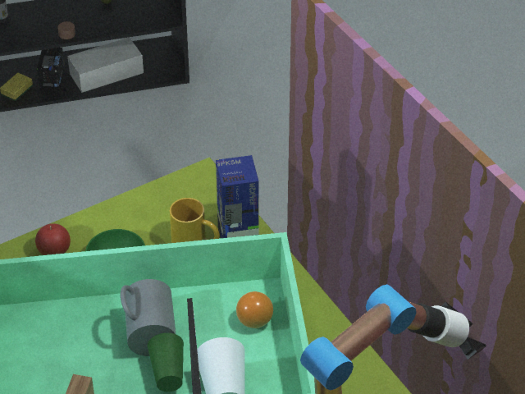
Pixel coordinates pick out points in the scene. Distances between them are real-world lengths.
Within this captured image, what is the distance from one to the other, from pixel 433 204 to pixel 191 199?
0.488 m

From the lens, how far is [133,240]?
2798mm

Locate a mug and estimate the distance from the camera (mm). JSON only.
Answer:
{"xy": [189, 221], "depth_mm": 2829}

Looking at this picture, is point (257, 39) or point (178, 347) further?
point (257, 39)

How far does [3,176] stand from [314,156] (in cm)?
154.4

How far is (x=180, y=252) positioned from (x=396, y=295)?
0.568 metres

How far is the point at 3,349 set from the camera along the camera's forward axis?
2.626 metres

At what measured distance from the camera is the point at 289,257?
8.643 ft

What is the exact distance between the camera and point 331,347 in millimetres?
2123

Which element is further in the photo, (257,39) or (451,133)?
(257,39)

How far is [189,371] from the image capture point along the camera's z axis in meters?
2.589

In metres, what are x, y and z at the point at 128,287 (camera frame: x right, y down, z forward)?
(-0.252, 0.171, 2.602)

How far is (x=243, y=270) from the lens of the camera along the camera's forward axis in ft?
8.939

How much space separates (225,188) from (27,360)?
0.499m

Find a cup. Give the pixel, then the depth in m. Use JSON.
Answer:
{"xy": [166, 360], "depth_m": 2.529}

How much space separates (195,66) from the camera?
466.4 centimetres

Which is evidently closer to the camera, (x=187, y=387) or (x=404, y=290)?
(x=187, y=387)

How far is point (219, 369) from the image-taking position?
2.487m

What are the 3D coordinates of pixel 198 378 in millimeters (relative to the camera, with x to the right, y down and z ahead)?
(-95, 268, 2036)
